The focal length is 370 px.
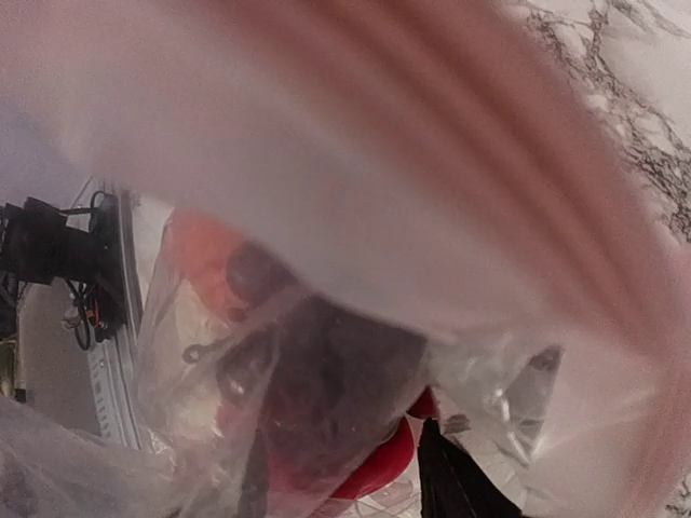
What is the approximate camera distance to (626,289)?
0.14 metres

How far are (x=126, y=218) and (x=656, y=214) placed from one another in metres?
0.50

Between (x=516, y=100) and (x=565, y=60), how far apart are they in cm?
4.8

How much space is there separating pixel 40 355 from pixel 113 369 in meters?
0.34

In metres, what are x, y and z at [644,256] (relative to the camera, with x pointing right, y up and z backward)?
(0.155, 0.000, -0.143)

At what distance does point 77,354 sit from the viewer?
16.40 inches

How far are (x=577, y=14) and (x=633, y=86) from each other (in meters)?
0.07

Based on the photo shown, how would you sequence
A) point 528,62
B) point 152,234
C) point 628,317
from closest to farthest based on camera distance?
1. point 628,317
2. point 528,62
3. point 152,234

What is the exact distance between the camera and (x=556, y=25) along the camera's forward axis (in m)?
0.19

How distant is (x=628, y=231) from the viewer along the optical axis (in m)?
0.15

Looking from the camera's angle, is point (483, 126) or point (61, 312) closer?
point (483, 126)

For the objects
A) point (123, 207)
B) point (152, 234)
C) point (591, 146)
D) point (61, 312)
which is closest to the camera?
point (591, 146)

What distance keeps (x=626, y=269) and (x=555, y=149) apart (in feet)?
0.25

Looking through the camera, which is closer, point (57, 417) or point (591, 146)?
point (591, 146)

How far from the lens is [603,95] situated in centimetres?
16.8

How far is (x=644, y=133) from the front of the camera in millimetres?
152

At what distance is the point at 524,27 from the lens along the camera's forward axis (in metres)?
0.20

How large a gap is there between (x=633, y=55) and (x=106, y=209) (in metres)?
0.58

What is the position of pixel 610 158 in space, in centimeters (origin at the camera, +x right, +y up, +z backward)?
(15.0, 5.4, -16.1)

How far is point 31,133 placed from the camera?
1.381 feet

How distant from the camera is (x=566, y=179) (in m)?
0.17

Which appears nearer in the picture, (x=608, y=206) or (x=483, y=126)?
(x=608, y=206)

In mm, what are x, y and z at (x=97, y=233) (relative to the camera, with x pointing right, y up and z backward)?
(-296, 28, -397)
